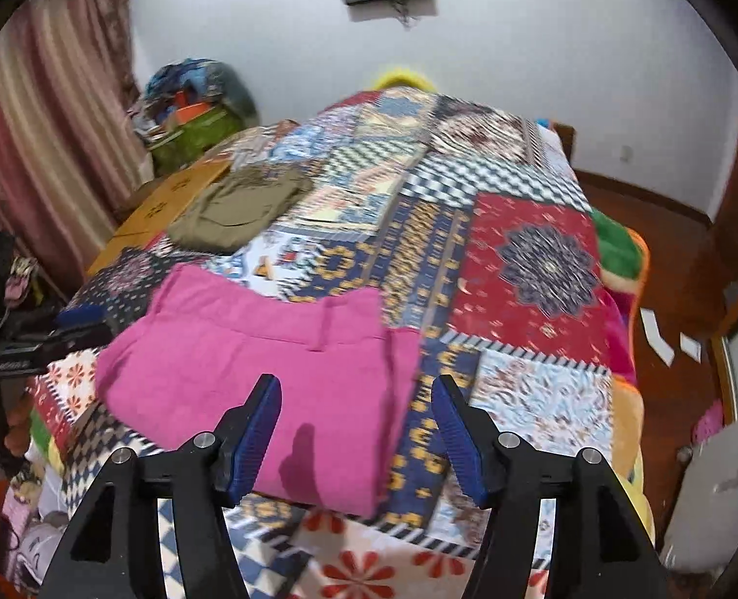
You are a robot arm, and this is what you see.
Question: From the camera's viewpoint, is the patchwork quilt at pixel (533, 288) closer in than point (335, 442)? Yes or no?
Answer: No.

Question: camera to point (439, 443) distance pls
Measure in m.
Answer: 0.169 metres.

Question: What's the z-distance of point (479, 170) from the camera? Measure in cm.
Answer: 36.9 centimetres.

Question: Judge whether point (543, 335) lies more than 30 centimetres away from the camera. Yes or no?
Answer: No.

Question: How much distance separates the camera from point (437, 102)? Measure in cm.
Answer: 63.3 centimetres.

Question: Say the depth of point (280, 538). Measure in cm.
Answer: 11.7 centimetres.

